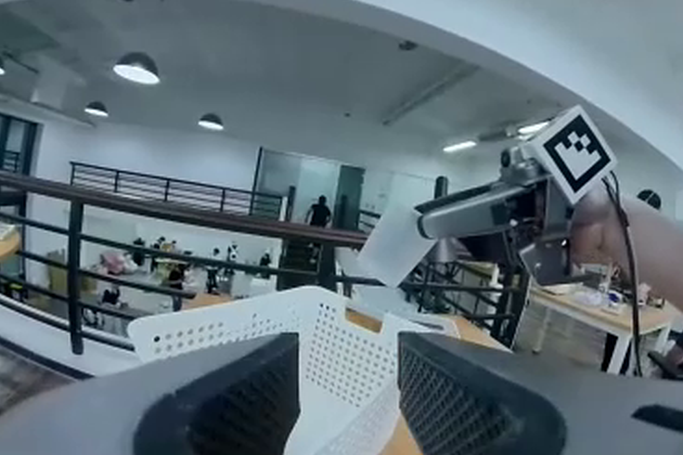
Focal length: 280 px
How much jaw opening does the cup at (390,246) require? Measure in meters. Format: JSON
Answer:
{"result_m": 0.055}
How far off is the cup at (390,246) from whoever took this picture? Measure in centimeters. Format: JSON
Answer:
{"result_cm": 26.9}
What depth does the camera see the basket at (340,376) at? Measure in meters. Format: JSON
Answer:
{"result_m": 0.460}
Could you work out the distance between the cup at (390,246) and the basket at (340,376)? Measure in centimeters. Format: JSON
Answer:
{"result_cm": 34.2}
